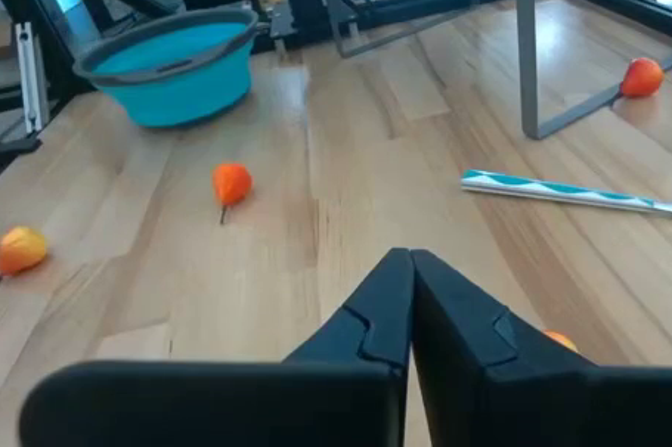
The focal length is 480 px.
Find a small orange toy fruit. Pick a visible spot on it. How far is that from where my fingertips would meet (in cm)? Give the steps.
Where the fingertips would meet: pixel (417, 265), depth ≈ 10.9 cm
Small orange toy fruit: pixel (22, 245), depth ≈ 34.7 cm
Forward = object depth - fingertip depth = 34.7 - 10.9 = 23.8 cm
Right of the fingertips ≈ -26.5 cm
Down from the fingertips ≈ 2.6 cm
Total distance = √(forward² + right² + down²) = √(23.8² + (-26.5)² + 2.6²) = 35.7 cm
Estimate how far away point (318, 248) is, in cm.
31.8
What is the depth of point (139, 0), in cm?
64.7
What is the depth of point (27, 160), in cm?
52.9
